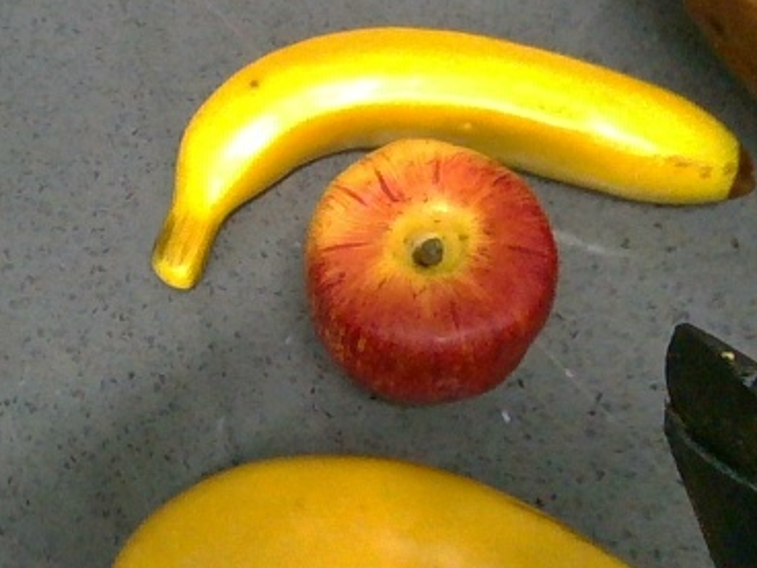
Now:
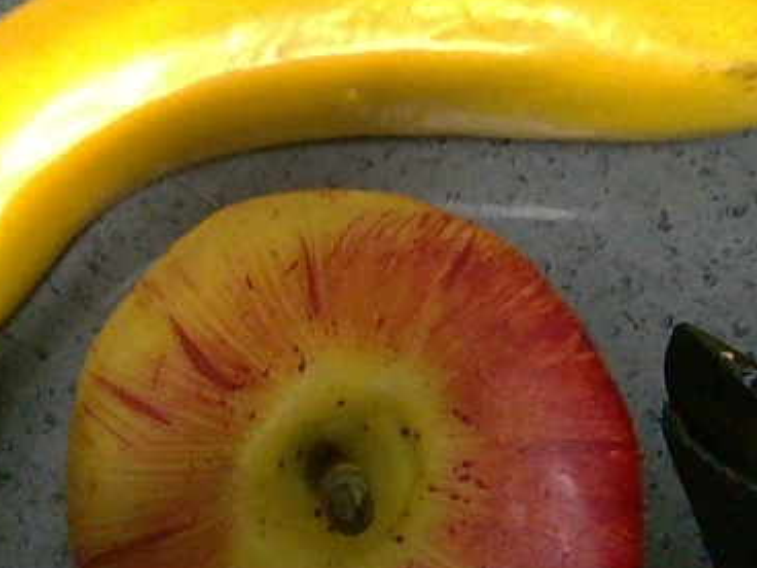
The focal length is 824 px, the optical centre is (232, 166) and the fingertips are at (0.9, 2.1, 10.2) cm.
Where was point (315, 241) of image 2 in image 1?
[442, 155]
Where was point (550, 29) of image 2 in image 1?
[578, 115]
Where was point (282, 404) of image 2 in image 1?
[414, 211]
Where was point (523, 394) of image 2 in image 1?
[513, 229]
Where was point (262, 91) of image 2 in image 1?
[422, 111]
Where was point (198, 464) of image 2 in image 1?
[374, 223]
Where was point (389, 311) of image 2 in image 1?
[466, 188]
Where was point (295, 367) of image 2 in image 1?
[422, 199]
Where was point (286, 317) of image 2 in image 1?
[423, 179]
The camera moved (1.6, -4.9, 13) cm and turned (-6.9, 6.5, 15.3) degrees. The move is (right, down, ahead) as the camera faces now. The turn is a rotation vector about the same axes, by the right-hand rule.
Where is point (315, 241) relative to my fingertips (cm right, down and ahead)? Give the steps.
Match in image 1: (442, 155)
Lens distortion: small
With the camera's turn undone = (442, 155) rotated by (6.9, -6.5, -15.3) degrees = (324, 15)
Parallax in y = 15 - 241 = -226 px
Pixels from centre = 15 - 166 = -151 px
Depth = (focal length * move down - pixels from centre * move ahead) / parallax = (824 * (-4.9) - (-151) * 13) / (-226) = (-4037.6 - (-1963)) / (-226) = -2074.6 / (-226) = 9.2 cm
Right of the camera = (x - centre x) * depth / focal length = (315 - 232) * 9.2 / 824 = 0.9 cm
Down from the camera = (y - centre y) * depth / focal length = (241 - 166) * 9.2 / 824 = 0.8 cm
Offset = (right, down, depth) - fingertips = (0.9, 0.8, 9.2) - (0.9, 2.1, 10.2) = (0.0, -1.3, -1.0) cm
If I closed now, would that point be between the fingertips? maybe
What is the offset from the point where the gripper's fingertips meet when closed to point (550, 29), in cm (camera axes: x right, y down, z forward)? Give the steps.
Match in image 1: (578, 115)
Lens distortion: small
With the camera's turn undone = (578, 115) rotated by (6.9, -6.5, -15.3) degrees = (442, -57)
Parallax in x = 442 - 550 = -108 px
Pixels from centre = 442 - 232 = 210 px
Depth = (focal length * move right - pixels from centre * move ahead) / parallax = (824 * 1.6 - 210 * 13) / (-108) = (1318.4 - 2730) / (-108) = -1411.6 / (-108) = 13.1 cm
Right of the camera = (x - centre x) * depth / focal length = (550 - 232) * 13.1 / 824 = 5.1 cm
Down from the camera = (y - centre y) * depth / focal length = (29 - 166) * 13.1 / 824 = -2.2 cm
Offset = (right, down, depth) - fingertips = (5.1, -2.2, 13.1) - (0.9, 2.1, 10.2) = (4.2, -4.3, 2.9) cm
If I closed now, would that point be between the fingertips? no
